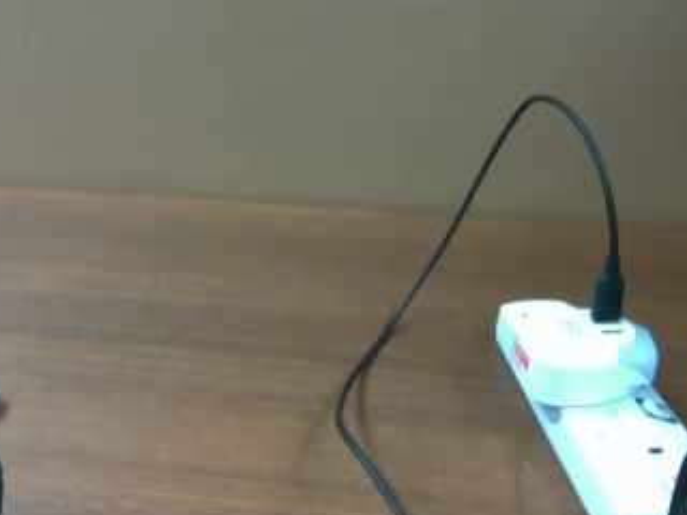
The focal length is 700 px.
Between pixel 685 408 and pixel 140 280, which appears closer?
pixel 685 408

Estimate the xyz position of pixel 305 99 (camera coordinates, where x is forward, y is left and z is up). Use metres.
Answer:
(0.604, 0.032, 0.138)

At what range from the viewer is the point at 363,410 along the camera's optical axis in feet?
1.288

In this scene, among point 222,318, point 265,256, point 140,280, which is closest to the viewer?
point 222,318

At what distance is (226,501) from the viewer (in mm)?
333

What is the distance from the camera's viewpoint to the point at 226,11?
57.3cm

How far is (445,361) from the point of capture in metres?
0.437

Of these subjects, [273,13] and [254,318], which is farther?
[273,13]

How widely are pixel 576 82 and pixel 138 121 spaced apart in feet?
1.263

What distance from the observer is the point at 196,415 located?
0.384 meters

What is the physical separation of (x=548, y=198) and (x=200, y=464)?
41.3 centimetres

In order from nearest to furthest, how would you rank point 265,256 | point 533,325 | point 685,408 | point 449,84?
1. point 533,325
2. point 685,408
3. point 265,256
4. point 449,84

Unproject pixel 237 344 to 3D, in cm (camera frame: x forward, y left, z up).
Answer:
(44.5, 6.7, -5.5)

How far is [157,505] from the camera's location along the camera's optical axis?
0.329 meters

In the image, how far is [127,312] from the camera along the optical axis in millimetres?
474

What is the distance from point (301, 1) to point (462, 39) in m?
0.137

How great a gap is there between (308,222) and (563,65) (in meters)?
0.253

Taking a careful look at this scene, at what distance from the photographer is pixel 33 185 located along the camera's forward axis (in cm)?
66.0

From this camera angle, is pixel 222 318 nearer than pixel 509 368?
No

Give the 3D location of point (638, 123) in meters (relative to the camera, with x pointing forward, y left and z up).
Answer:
(0.595, -0.254, 0.116)

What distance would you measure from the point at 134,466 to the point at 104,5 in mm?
402

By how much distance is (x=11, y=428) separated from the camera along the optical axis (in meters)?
0.370

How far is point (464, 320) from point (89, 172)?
0.386 meters
